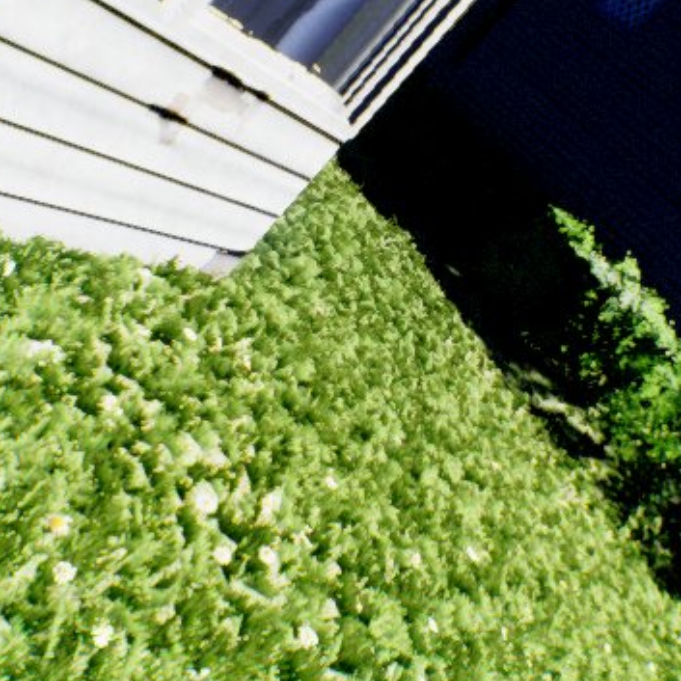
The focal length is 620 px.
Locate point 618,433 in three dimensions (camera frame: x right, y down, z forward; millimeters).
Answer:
(2904, 938, 6362)

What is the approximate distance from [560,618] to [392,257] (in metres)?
3.08

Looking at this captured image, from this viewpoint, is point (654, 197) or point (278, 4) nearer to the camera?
point (278, 4)

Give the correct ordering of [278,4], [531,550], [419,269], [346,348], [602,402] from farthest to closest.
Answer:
1. [602,402]
2. [419,269]
3. [531,550]
4. [346,348]
5. [278,4]

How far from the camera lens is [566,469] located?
551cm

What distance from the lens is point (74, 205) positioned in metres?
2.24

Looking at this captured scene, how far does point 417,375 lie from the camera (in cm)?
408

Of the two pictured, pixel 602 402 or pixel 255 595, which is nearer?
pixel 255 595

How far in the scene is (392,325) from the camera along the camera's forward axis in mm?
4474

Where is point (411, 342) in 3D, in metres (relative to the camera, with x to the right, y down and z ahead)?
(0.53, -0.01, 4.49)

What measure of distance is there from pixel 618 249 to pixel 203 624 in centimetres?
1006

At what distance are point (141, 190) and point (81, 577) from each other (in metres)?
1.29

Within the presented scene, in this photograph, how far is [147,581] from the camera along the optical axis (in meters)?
1.81

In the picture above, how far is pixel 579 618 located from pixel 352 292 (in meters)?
2.32

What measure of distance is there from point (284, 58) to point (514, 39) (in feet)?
35.7

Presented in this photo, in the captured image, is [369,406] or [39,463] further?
[369,406]

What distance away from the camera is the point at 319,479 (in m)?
2.56

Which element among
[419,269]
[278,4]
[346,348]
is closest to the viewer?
[278,4]

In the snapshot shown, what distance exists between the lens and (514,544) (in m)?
3.56

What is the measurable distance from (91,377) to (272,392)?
790 mm

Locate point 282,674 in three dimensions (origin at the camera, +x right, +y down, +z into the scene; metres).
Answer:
(-0.15, 0.93, 1.96)

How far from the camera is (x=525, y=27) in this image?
36.9 ft

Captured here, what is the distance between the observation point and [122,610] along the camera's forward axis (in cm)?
172
